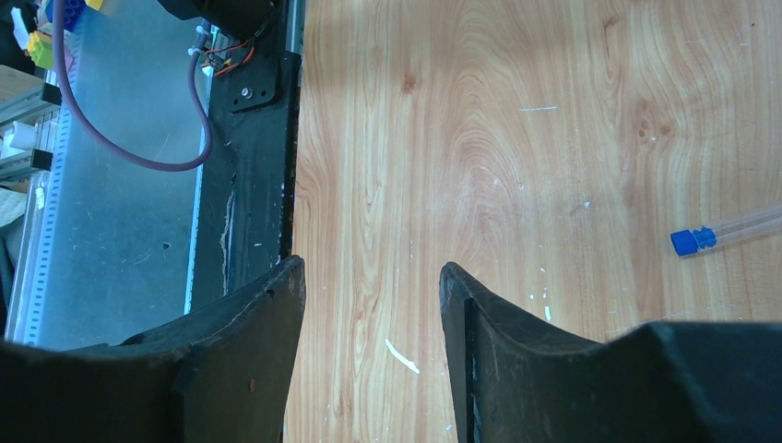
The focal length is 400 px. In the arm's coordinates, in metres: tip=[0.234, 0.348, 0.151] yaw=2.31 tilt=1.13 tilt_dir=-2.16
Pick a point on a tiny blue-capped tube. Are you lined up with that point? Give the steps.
Tiny blue-capped tube: pixel (693, 240)
Where the gripper would land if lowered straight down: (471, 279)
Gap right in the picture ≈ 0.122 m
Gap up in the picture ≈ 0.017 m
Picture right, in the arm's axes = (cos(yaw), sin(yaw)) = (cos(2.31), sin(2.31)) = (-0.674, 0.739)
Picture up, in the arm's axes = (-sin(yaw), cos(yaw)) = (-0.739, -0.674)
Move = gap right × picture right + gap up × picture up = 0.122 × (-0.674, 0.739) + 0.017 × (-0.739, -0.674) = (-0.095, 0.079) m
Goal = tip + move = (0.234, 0.348) + (-0.095, 0.079) = (0.139, 0.427) m
Length of the move = √((-0.095)² + 0.079²) = 0.124 m
Lined up (within 0.02 m)? 0.124 ≥ 0.02, so no
